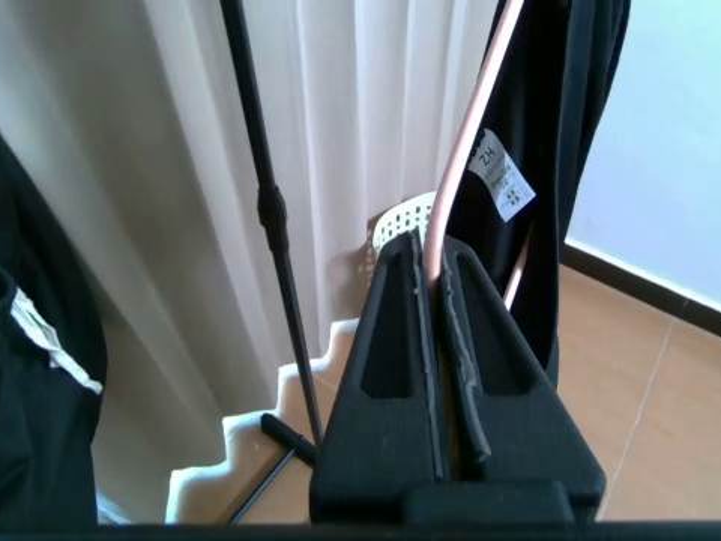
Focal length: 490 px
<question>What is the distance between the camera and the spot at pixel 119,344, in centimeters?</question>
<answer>around 81 cm</answer>
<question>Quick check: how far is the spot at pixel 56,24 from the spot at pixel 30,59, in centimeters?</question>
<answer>around 4 cm</answer>
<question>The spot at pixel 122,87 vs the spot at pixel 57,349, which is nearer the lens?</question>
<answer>the spot at pixel 57,349</answer>
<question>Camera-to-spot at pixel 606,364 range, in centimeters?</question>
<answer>around 137 cm</answer>
